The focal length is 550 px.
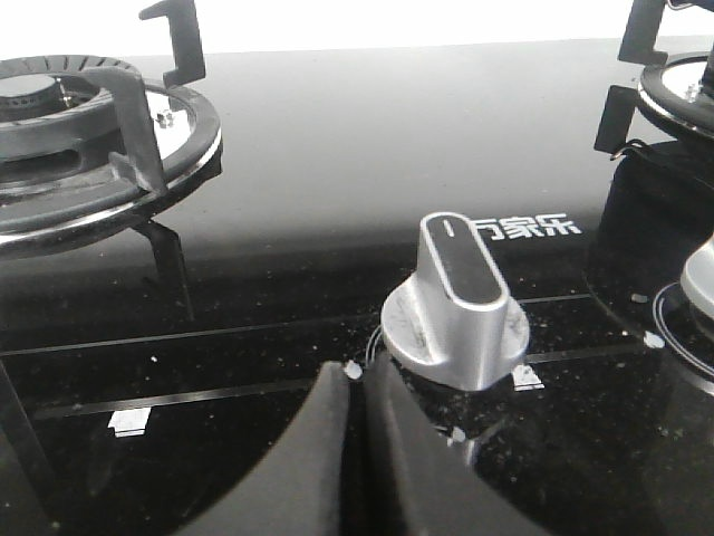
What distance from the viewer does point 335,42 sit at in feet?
1.79

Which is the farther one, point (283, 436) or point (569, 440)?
point (569, 440)

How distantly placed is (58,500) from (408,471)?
0.334 ft

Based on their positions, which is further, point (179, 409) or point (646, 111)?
point (646, 111)

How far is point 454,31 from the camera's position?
0.57 metres

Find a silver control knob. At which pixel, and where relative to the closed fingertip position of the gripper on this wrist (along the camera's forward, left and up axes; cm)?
(457, 314), offset (1.8, -2.5, 1.6)

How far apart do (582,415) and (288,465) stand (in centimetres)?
10.8

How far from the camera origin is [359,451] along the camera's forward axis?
0.367ft

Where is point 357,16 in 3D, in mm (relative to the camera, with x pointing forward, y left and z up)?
(564, 0, 234)

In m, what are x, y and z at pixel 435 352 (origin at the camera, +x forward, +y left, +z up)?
(0.145, -0.020, -0.028)

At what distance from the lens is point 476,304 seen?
0.13 m

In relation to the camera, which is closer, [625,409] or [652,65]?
[625,409]

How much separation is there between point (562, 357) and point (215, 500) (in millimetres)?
108

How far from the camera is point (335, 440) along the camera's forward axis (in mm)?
81

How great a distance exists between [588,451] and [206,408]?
0.10 meters

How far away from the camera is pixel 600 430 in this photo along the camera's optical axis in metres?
0.15

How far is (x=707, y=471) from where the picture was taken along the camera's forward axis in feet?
0.46

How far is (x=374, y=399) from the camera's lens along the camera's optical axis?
0.10m
